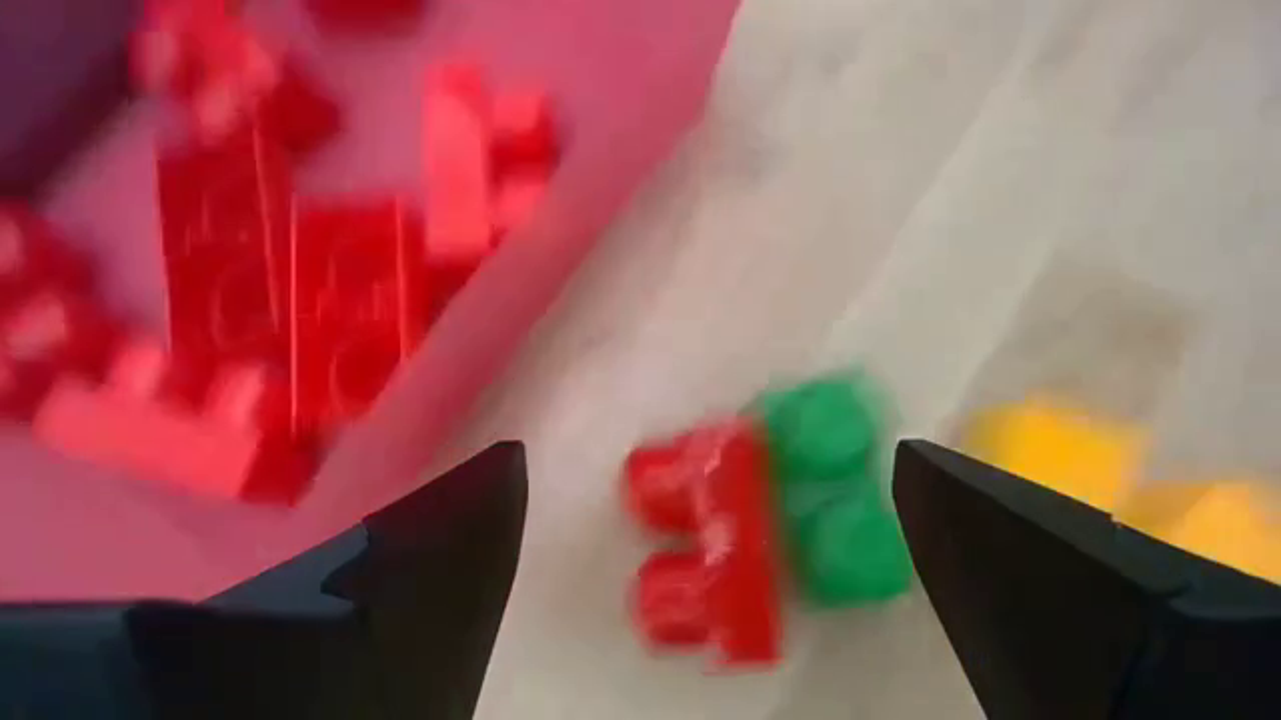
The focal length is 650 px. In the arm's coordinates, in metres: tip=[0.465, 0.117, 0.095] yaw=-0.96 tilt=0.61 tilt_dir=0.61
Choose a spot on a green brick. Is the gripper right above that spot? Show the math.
Green brick: pixel (831, 499)
Spot straight below the gripper: (684, 501)
Offset right in the picture ≈ 0.037 m
Offset up in the picture ≈ 0.000 m
Picture right, in the arm's axes = (cos(yaw), sin(yaw)) = (cos(-0.96), sin(-0.96)) = (0.574, -0.819)
Picture up, in the arm's axes = (-sin(yaw), cos(yaw)) = (0.819, 0.574)
Move = offset right × picture right + offset up × picture up = 0.037 × (0.574, -0.819) + 0.000 × (0.819, 0.574) = (0.021, -0.030) m
Target = tip + move = (0.465, 0.117) + (0.021, -0.030) = (0.486, 0.087) m
Length of the move = √(0.021² + (-0.030)²) = 0.037 m
Lined up (within 0.02 m)? 0.037 ≥ 0.02, so no
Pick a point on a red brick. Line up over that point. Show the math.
Red brick: pixel (699, 551)
Spot straight below the gripper: (684, 501)
Offset right in the picture ≈ 0.004 m
Offset up in the picture ≈ -0.012 m
Picture right, in the arm's axes = (cos(yaw), sin(yaw)) = (cos(-0.96), sin(-0.96)) = (0.574, -0.819)
Picture up, in the arm's axes = (-sin(yaw), cos(yaw)) = (0.819, 0.574)
Move = offset right × picture right + offset up × picture up = 0.004 × (0.574, -0.819) + (-0.012) × (0.819, 0.574) = (-0.008, -0.010) m
Target = tip + move = (0.465, 0.117) + (-0.008, -0.010) = (0.457, 0.107) m
Length of the move = √((-0.008)² + (-0.010)²) = 0.013 m
Already lined up (within 0.02 m)? 0.013 < 0.02, so yes
